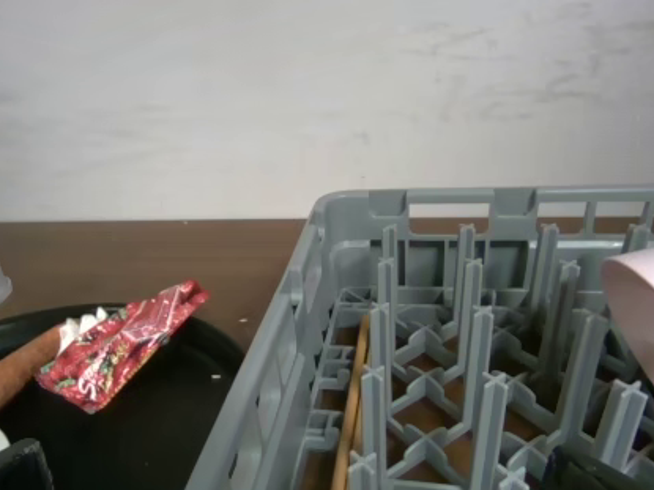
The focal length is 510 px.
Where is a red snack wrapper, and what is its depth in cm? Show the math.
Location: (92, 369)
Edges: (64, 396), (175, 285)
Size in the image = sqrt((175 - 64)**2 + (396 - 285)**2) = 157 px
Actual size ~ 12.0 cm
Distance = focal length * actual size / size in the image = 510 * 12.0 / 157 = 39.0 cm
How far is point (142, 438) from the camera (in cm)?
33.8
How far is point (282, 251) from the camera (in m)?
0.571
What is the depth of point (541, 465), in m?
0.264
